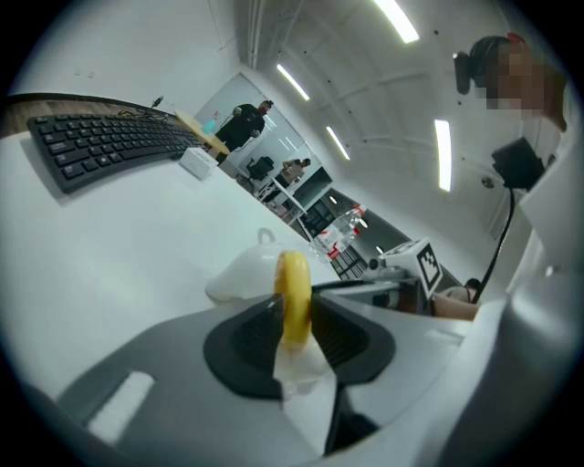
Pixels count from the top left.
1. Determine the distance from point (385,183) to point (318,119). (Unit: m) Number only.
3.190
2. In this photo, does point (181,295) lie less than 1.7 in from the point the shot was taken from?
no
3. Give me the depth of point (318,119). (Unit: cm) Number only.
408.7
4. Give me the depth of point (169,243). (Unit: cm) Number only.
11.9
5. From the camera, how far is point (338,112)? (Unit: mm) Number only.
3264
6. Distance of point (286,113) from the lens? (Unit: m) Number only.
3.752
